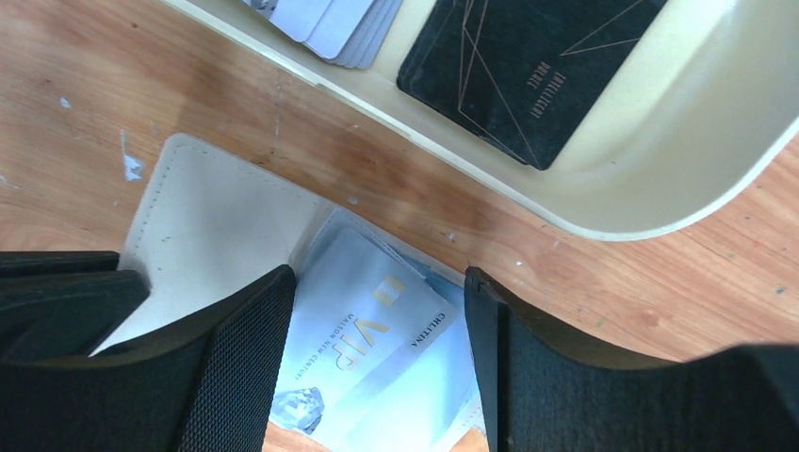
**Question:** How far away is the smooth oval dish @ <603, 222> from the hand's fingertips? Answer in a sentence.
**Answer:** The fingertips are 0.076 m from the smooth oval dish @ <603, 222>.

**Question:** gap between jaw tips and the pale blue credit card @ <367, 339>? Tell me briefly.
**Answer:** approx 0.026 m

